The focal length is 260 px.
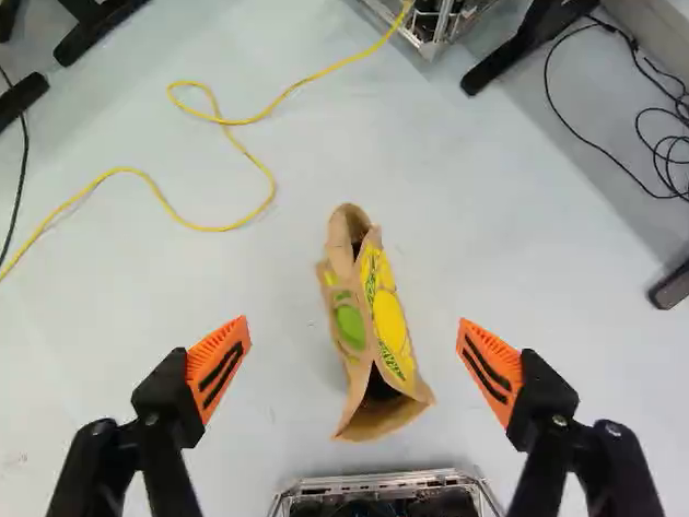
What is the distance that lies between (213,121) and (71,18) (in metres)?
0.82

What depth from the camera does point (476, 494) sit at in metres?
0.62

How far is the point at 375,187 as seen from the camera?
2.771ft

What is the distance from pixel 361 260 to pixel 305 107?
0.64 meters

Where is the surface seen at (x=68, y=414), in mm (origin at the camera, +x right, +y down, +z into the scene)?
(-909, 514, 832)

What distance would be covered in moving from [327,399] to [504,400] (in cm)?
76.0

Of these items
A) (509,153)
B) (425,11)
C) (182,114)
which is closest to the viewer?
(425,11)

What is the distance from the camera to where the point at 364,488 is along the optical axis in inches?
26.50

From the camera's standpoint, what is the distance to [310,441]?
0.77 metres

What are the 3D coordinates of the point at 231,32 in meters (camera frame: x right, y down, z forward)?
(-0.400, -0.802, 0.953)

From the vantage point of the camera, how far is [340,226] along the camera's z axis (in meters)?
0.55

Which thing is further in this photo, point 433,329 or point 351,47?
point 351,47

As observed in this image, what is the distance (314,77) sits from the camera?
0.90m

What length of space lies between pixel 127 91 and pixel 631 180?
172.6 centimetres

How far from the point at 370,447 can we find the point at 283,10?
147.9cm

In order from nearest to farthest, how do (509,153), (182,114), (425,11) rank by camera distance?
(425,11), (509,153), (182,114)

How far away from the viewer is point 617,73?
83.3 centimetres

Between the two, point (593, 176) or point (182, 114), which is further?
point (182, 114)

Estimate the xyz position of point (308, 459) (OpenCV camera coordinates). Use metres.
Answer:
(-0.106, 0.605, 0.762)

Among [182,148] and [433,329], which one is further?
[182,148]

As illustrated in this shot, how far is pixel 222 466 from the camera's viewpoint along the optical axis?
2.552ft

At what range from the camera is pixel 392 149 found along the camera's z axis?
0.85 m

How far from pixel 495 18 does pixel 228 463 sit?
169.7cm
